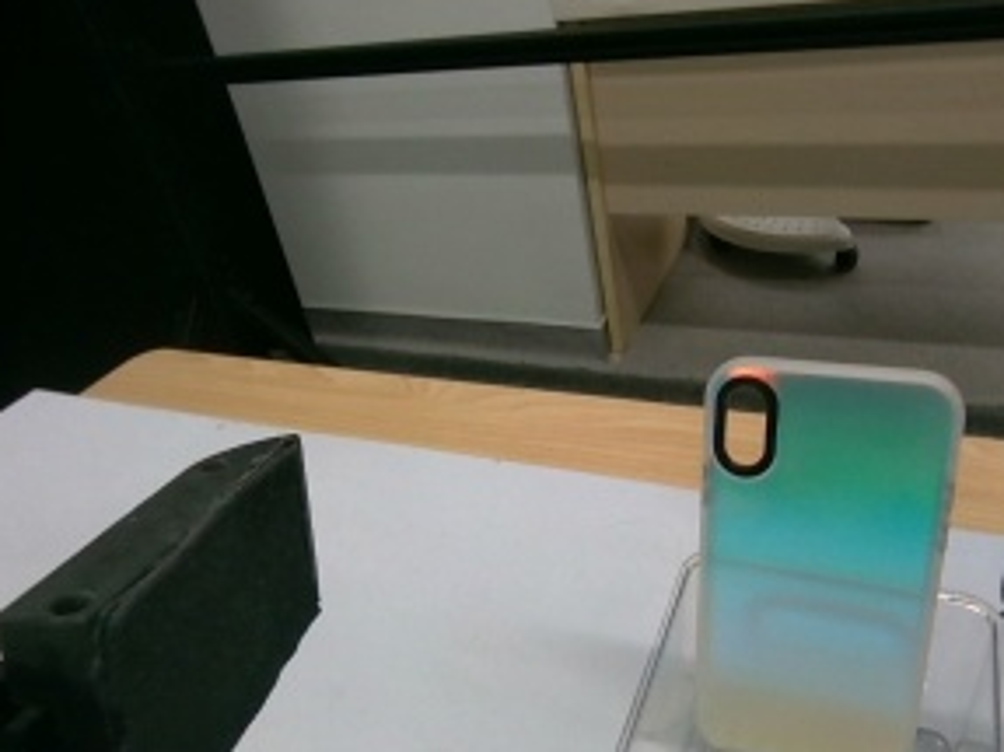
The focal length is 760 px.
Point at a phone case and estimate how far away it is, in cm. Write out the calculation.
Position in the image: (827, 487)
Opposite edges: (704, 561), (934, 580)
Span in the image = sqrt((934 - 704)^2 + (580 - 561)^2) = 231 px
Actual span: about 7.0 cm
Depth = focal length * actual span / span in the image = 760 * 7.0 / 231 = 23.0 cm
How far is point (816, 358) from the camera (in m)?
1.578
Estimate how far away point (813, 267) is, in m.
1.893
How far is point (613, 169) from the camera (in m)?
1.443
